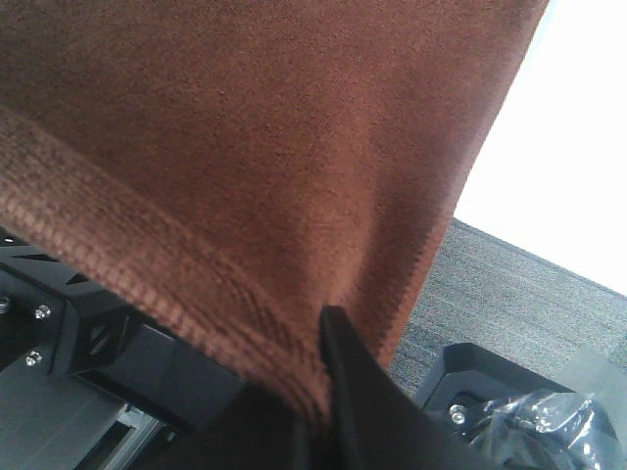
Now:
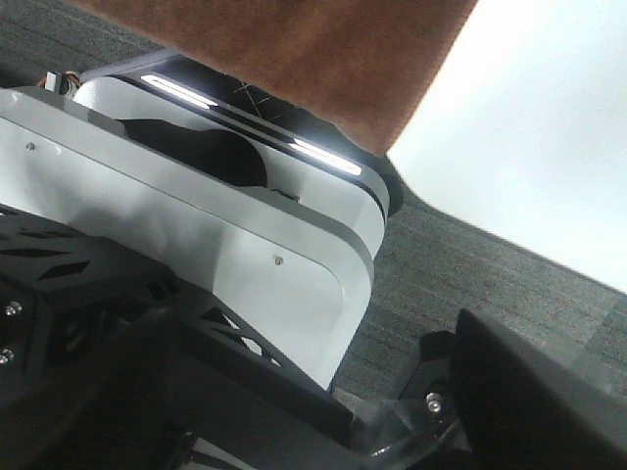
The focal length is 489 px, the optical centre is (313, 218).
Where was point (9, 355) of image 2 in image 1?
[36, 358]
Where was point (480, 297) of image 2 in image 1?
[499, 308]
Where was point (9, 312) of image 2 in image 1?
[38, 316]
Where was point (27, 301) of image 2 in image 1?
[57, 305]
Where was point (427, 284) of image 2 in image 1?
[445, 294]
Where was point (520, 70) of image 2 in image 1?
[541, 84]
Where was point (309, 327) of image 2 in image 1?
hidden
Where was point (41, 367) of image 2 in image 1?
[67, 370]
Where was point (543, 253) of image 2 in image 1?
[563, 265]
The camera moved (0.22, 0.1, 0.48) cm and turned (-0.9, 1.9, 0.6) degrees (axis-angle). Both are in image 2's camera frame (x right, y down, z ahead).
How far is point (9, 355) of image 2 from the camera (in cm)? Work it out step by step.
Same point in image 1: (36, 358)
Lens distortion: small
Corrected for the turn = (36, 358) rotated by (0.9, -1.9, -0.6) degrees = (17, 355)
Shift in x = 17 − 9 = 8 px, too small to triangulate
Estimated depth ≈ 30.4 cm
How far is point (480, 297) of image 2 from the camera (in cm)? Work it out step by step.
Same point in image 1: (499, 308)
Lens distortion: small
Corrected for the turn = (499, 308) rotated by (0.9, -1.9, -0.6) degrees = (481, 297)
Shift in x = 481 − 480 = 1 px, too small to triangulate
Estimated depth ≈ 122.1 cm
